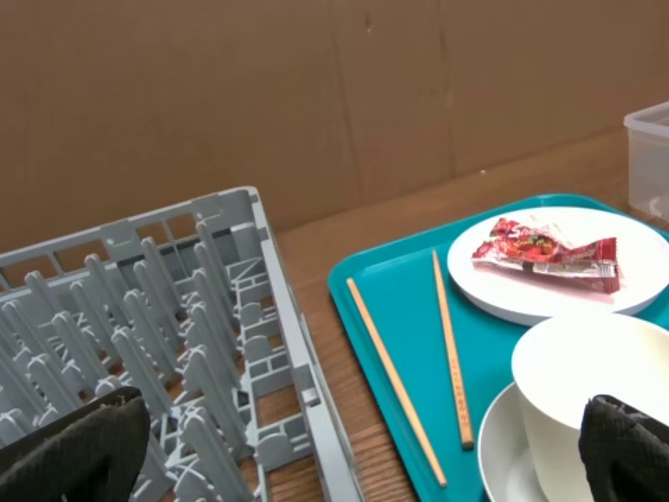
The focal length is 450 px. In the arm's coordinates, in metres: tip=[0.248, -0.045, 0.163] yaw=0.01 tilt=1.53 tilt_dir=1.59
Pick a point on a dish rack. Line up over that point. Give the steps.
Dish rack: at (172, 308)
Where the gripper would land: below the picture
Error right in the picture ≈ -0.226 m
Error up in the picture ≈ 0.302 m
Picture right, in the arm's axes = (cos(yaw), sin(yaw)) = (cos(0.01), sin(0.01)) = (1.000, 0.010)
Picture up, in the arm's axes = (-sin(yaw), cos(yaw)) = (-0.010, 1.000)
Move = error right × picture right + error up × picture up = -0.226 × (1.000, 0.010) + 0.302 × (-0.010, 1.000) = (-0.229, 0.300) m
Target = tip + move = (0.248, -0.045) + (-0.229, 0.300) = (0.019, 0.255) m
Distance to move = √((-0.229)² + 0.300²) = 0.377 m
Lined up already (within 0.02 m)? 0.377 ≥ 0.02, so no
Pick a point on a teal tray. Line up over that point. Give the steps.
Teal tray: at (390, 269)
Where the gripper would land: below the picture
Error right in the picture ≈ -0.006 m
Error up in the picture ≈ 0.339 m
Picture right, in the arm's axes = (cos(yaw), sin(yaw)) = (cos(0.01), sin(0.01)) = (1.000, 0.010)
Picture up, in the arm's axes = (-sin(yaw), cos(yaw)) = (-0.010, 1.000)
Move = error right × picture right + error up × picture up = -0.006 × (1.000, 0.010) + 0.339 × (-0.010, 1.000) = (-0.009, 0.339) m
Target = tip + move = (0.248, -0.045) + (-0.009, 0.339) = (0.239, 0.294) m
Distance to move = √((-0.009)² + 0.339²) = 0.339 m
Lined up already (within 0.02 m)? 0.339 ≥ 0.02, so no
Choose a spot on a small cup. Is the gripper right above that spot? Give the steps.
Small cup: at (590, 354)
Where the gripper would land: below the picture
Error right in the picture ≈ 0.096 m
Error up in the picture ≈ 0.105 m
Picture right, in the arm's axes = (cos(yaw), sin(yaw)) = (cos(0.01), sin(0.01)) = (1.000, 0.010)
Picture up, in the arm's axes = (-sin(yaw), cos(yaw)) = (-0.010, 1.000)
Move = error right × picture right + error up × picture up = 0.096 × (1.000, 0.010) + 0.105 × (-0.010, 1.000) = (0.095, 0.106) m
Target = tip + move = (0.248, -0.045) + (0.095, 0.106) = (0.343, 0.061) m
Distance to move = √(0.095² + 0.106²) = 0.142 m
Lined up (within 0.02 m)? 0.142 ≥ 0.02, so no
